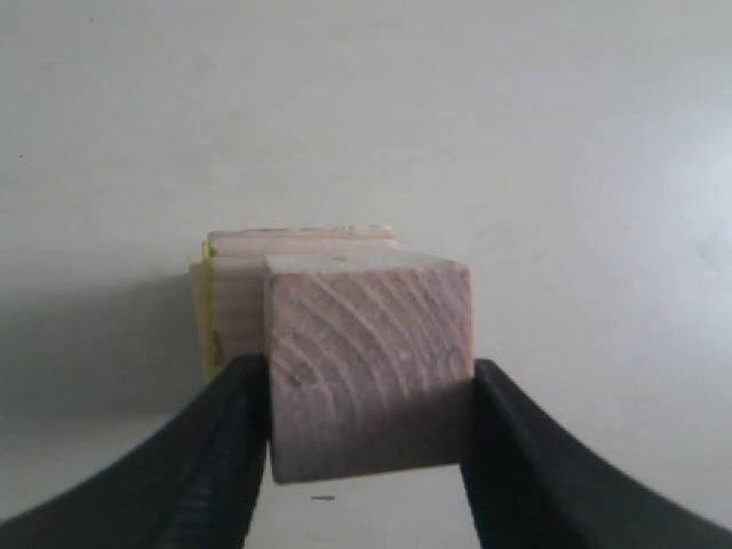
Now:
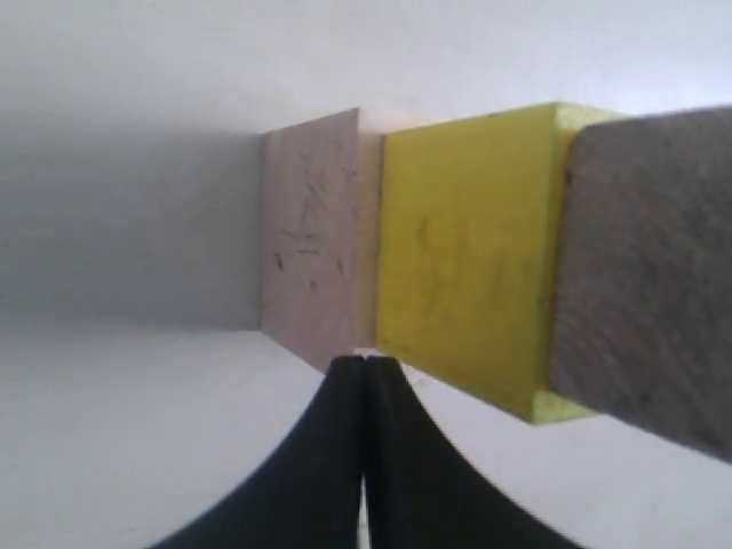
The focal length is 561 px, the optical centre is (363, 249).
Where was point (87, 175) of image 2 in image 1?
[85, 318]
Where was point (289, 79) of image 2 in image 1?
[213, 225]
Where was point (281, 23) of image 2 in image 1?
[201, 191]
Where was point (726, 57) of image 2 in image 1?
[633, 101]
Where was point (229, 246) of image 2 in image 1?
[186, 347]
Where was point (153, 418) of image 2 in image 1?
hidden
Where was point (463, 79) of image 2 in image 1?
[355, 190]
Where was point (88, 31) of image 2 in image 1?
[76, 231]
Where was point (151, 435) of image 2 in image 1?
hidden
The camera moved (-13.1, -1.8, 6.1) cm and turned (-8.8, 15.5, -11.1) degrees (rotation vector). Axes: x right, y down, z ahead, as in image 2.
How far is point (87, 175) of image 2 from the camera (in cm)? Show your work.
In image 1: (85, 318)
Lens distortion: small
Corrected for the turn = (85, 318) rotated by (8.8, -15.5, 11.1) degrees = (-140, 154)
Parallax in x = -140 - 87 = -227 px
Pixels from centre = -140 - 363 = -503 px
Depth = (focal length * move right - pixels from centre * move ahead) / parallax = (561 * (-13.1) - (-503) * 6.1) / (-227) = (-7349.1 - (-3068.3)) / (-227) = -4280.8 / (-227) = 18.9 cm
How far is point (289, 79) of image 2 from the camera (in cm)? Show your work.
In image 1: (213, 225)
Lens distortion: small
Corrected for the turn = (213, 225) rotated by (8.8, -15.5, 11.1) degrees = (46, 80)
Parallax in x = 46 - 289 = -243 px
Pixels from centre = 46 - 363 = -317 px
Depth = (focal length * move right - pixels from centre * move ahead) / parallax = (561 * (-13.1) - (-317) * 6.1) / (-243) = (-7349.1 - (-1933.7)) / (-243) = -5415.4 / (-243) = 22.3 cm
